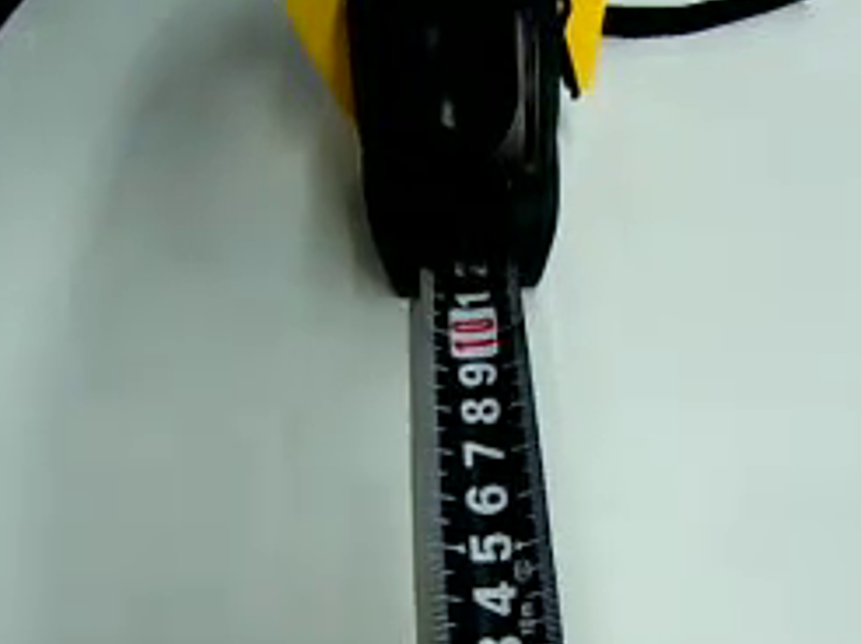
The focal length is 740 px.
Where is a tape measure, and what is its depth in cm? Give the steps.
Position in the image: (491, 638)
Edges: (420, 555), (548, 540)
Size in the image = sqrt((548 - 420)^2 + (555 - 540)^2) = 129 px
Real size: about 2.3 cm
Depth = focal length * real size / size in the image = 740 * 2.3 / 129 = 13.2 cm
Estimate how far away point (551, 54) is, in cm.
14.2
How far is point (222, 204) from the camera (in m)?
0.195
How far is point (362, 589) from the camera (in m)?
0.143
